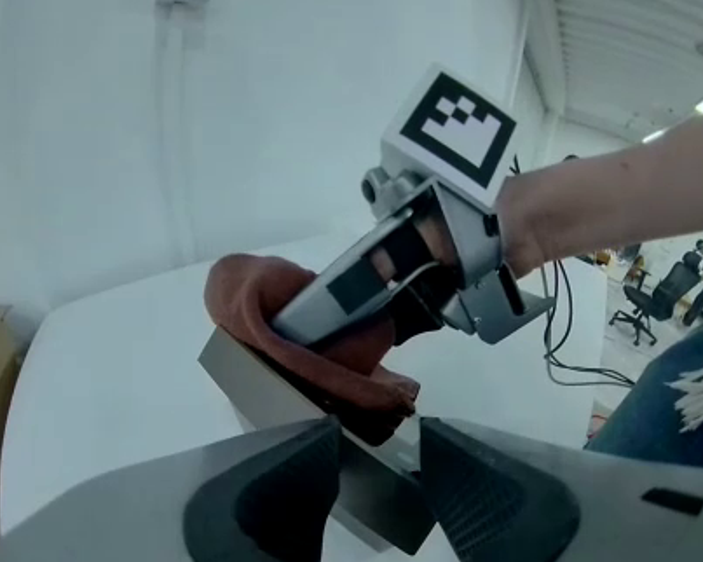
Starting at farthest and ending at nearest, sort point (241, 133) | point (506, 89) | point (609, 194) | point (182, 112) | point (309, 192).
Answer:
point (506, 89) → point (309, 192) → point (241, 133) → point (182, 112) → point (609, 194)

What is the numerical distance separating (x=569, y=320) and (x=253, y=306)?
1.644 ft

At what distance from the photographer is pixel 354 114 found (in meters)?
0.621

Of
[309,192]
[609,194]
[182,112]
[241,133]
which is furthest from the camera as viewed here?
[309,192]

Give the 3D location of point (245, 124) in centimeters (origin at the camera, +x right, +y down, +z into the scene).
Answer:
(-20.7, -29.9, 45.4)

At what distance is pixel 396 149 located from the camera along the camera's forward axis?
4.67 inches

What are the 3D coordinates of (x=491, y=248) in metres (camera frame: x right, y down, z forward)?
(0.070, -0.017, 0.121)

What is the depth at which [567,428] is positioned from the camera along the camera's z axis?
207mm

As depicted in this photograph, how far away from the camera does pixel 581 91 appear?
269.2 centimetres

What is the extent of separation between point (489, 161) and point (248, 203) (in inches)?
20.10

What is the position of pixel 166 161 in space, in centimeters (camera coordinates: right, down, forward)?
(-31.6, -20.4, 38.5)

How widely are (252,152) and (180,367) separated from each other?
0.417m

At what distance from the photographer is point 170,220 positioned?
16.86 inches

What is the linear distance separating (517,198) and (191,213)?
514 millimetres

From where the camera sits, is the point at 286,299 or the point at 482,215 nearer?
the point at 482,215

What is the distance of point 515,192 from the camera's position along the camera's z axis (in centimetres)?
13.7

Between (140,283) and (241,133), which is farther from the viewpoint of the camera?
(241,133)

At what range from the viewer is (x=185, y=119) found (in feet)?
1.238

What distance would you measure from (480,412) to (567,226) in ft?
0.659

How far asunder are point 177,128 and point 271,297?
0.431m

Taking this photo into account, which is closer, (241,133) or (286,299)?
(286,299)

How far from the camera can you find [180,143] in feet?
1.277

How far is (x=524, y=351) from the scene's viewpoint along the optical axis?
12.20 inches
